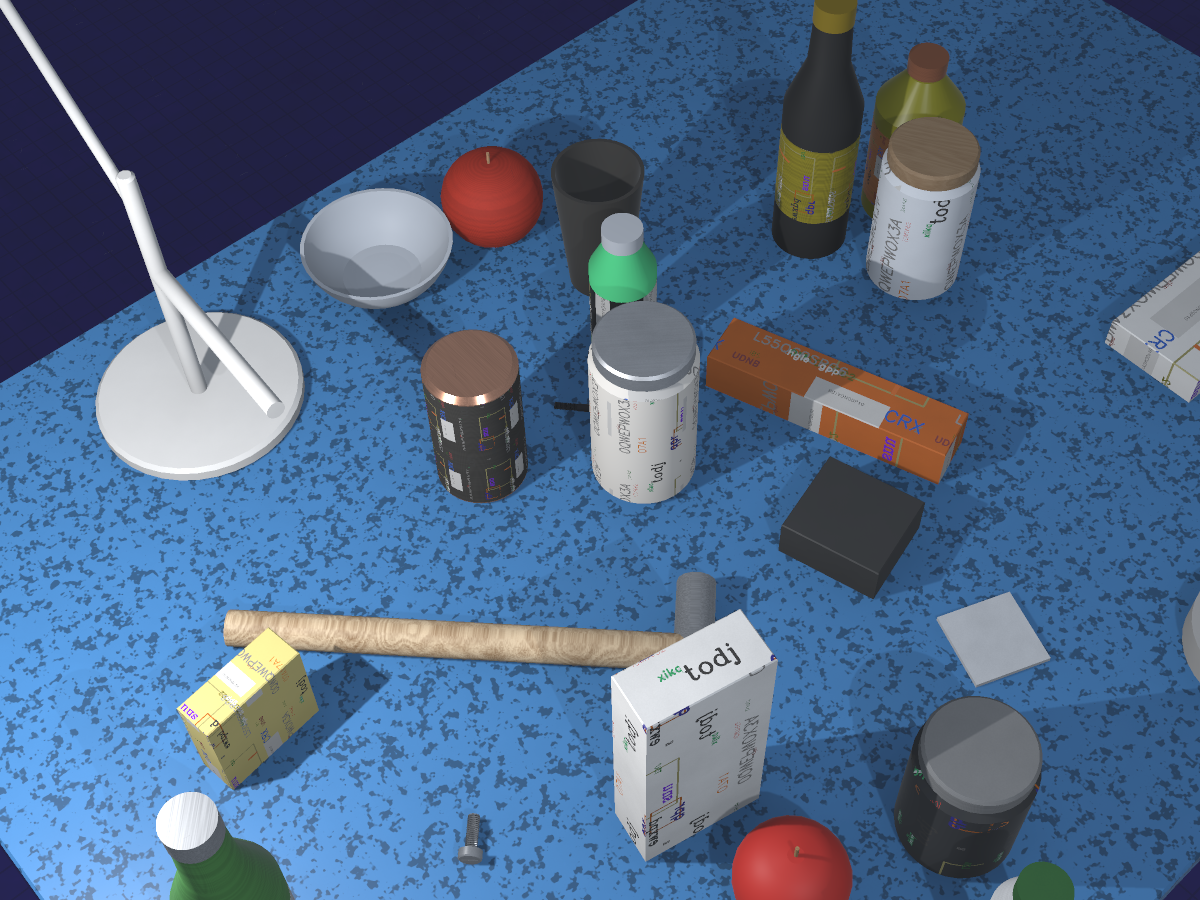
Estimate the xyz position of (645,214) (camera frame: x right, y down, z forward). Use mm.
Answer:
(37, -193, 1344)

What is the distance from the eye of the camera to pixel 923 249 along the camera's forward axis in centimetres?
123.0

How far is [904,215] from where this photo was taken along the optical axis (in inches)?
47.60

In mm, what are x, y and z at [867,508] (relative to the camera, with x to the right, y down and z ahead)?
(184, 40, 1129)

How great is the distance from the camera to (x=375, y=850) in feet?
3.360

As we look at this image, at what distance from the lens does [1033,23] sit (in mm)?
1475

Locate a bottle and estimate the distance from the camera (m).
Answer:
[819, 139], 1.208 m

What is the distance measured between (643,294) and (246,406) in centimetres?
30.6

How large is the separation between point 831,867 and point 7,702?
0.552 metres

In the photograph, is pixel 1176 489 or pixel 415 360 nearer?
pixel 1176 489

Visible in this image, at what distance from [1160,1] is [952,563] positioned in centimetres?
194.6

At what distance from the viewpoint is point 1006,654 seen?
1093 millimetres

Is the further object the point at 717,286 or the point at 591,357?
the point at 717,286

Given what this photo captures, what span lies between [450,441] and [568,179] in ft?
0.818

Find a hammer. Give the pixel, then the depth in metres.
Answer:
[479,635], 1.084 metres

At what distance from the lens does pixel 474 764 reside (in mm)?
1057

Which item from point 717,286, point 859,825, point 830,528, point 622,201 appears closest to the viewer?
point 859,825

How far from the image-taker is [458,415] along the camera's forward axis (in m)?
1.091

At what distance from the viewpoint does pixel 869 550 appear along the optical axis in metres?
1.108
